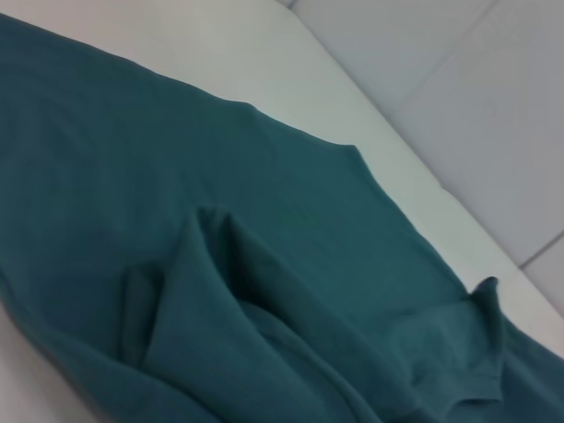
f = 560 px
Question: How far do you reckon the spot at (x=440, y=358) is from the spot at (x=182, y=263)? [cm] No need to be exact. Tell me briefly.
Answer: Somewhere around 26 centimetres.

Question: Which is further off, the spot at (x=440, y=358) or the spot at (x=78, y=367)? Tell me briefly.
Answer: The spot at (x=440, y=358) is the more distant one.

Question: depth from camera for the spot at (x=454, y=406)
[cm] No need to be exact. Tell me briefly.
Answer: Somewhere near 42 centimetres.

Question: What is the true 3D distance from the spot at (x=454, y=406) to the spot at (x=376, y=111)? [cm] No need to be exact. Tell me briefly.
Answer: The distance is about 76 centimetres.

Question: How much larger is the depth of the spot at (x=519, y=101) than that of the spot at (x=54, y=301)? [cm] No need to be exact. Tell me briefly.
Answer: 71 centimetres behind.

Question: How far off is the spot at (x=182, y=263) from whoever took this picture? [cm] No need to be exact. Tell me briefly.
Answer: Estimated at 29 centimetres.

